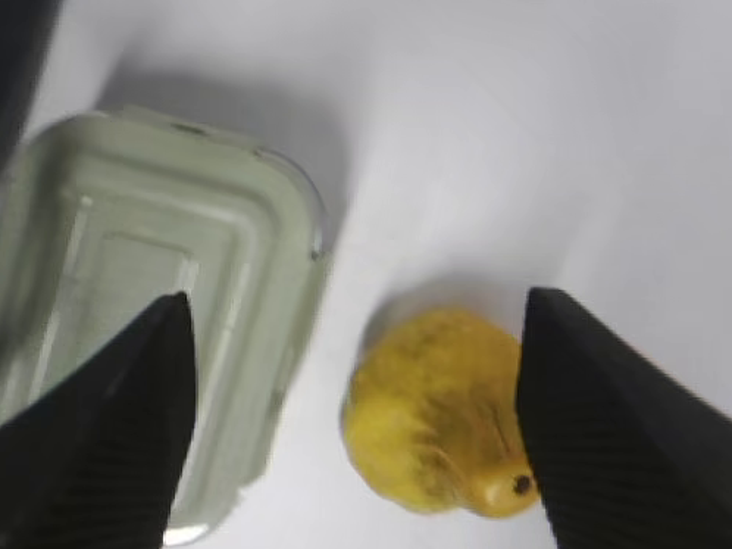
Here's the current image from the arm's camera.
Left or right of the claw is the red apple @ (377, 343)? No red apple in view, so I can't say.
Locate the yellow pear with one point. (432, 414)
